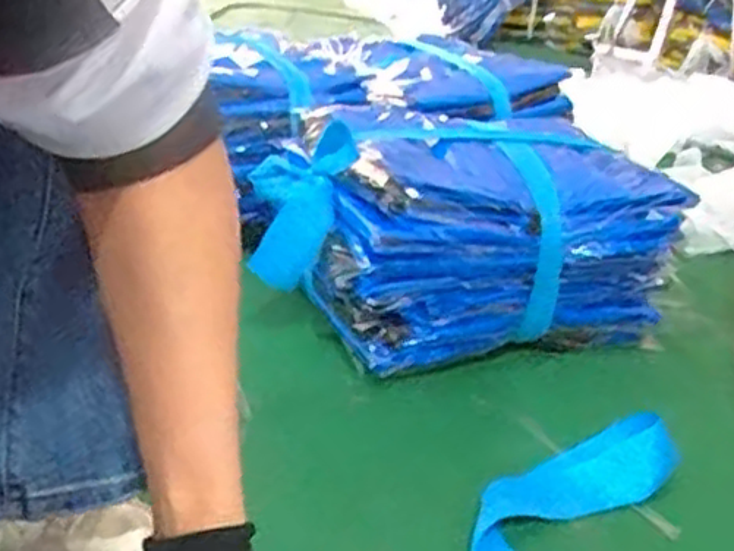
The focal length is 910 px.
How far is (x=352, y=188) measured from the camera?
0.83 meters

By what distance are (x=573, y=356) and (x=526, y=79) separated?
431mm

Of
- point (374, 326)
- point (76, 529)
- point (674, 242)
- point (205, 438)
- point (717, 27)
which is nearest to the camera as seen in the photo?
point (205, 438)

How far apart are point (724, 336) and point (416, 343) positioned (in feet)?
1.36

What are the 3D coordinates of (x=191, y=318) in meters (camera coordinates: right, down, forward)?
(-0.081, 0.020, 0.423)

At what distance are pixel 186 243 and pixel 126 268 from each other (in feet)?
0.10

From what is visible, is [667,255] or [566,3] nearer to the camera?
[667,255]

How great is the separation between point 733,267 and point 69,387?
3.208ft

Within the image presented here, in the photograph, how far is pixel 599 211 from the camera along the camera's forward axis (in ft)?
2.81

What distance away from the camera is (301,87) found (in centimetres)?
104.6

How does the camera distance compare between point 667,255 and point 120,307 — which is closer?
point 120,307

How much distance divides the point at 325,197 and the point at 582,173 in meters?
0.25

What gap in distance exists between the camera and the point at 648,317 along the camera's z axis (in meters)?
0.98

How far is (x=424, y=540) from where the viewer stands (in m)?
0.77

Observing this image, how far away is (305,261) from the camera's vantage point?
0.87 metres

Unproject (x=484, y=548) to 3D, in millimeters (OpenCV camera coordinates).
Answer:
(87, 204, 678)

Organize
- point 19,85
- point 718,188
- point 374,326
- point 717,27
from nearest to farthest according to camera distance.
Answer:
point 19,85
point 374,326
point 718,188
point 717,27

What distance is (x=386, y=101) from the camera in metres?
1.08

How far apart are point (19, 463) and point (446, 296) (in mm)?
421

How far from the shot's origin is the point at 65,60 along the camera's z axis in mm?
336

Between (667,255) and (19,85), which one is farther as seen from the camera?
(667,255)

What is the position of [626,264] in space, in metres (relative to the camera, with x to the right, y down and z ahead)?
(0.258, -0.011, 0.904)

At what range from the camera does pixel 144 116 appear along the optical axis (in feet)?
1.23
